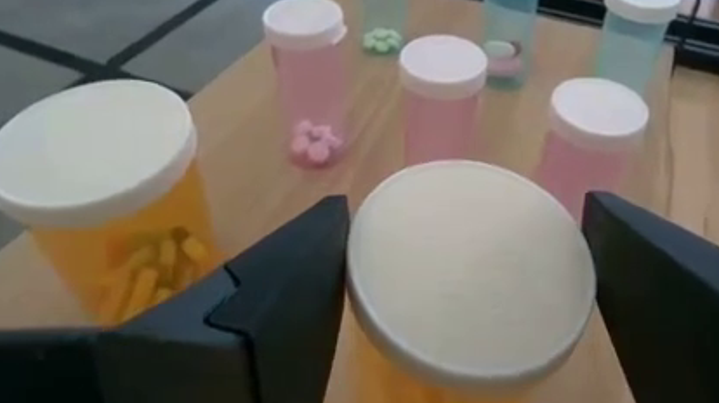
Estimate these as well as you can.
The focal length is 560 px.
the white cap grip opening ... 4.3 centimeters
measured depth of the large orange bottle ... 11.8 centimeters
